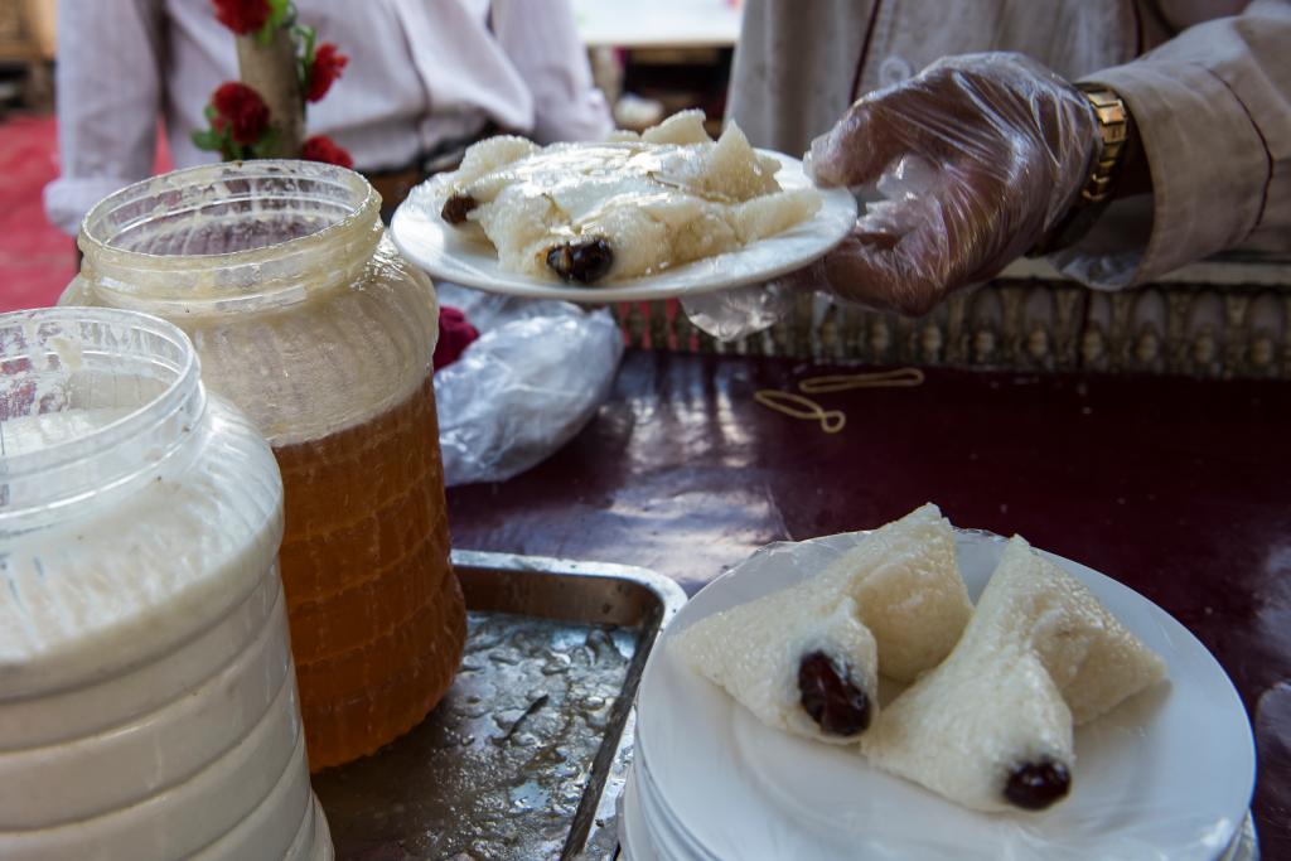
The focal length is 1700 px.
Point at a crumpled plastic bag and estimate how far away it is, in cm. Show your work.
Location: (521, 383)
Edge pixels: (445, 482), (580, 309)
Apparent span = √((580 - 445)² + (482 - 309)²) = 219 px
Real span ≈ 10.9 cm
Depth = focal length × real span / apparent span = 1700 × 10.9 / 219 = 84.6 cm
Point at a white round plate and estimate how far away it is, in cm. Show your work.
Location: (661, 285)
Edge pixels: (406, 255), (851, 227)
Apparent span = √((851 - 406)² + (255 - 227)²) = 446 px
Real span ≈ 17.1 cm
Depth = focal length × real span / apparent span = 1700 × 17.1 / 446 = 65.2 cm
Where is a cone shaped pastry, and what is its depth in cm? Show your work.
Location: (1014, 692)
Edge pixels: (918, 783), (1098, 604)
Apparent span = √((1098 - 918)² + (783 - 604)²) = 254 px
Real span ≈ 7.6 cm
Depth = focal length × real span / apparent span = 1700 × 7.6 / 254 = 50.9 cm
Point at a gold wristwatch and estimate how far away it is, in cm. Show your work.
Location: (1097, 170)
Edge pixels: (1064, 247), (1120, 97)
Apparent span = √((1120 - 1064)² + (247 - 97)²) = 160 px
Real span ≈ 7.4 cm
Depth = focal length × real span / apparent span = 1700 × 7.4 / 160 = 78.6 cm
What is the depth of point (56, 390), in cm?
52.7
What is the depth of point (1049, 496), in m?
0.79
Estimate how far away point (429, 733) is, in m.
0.63
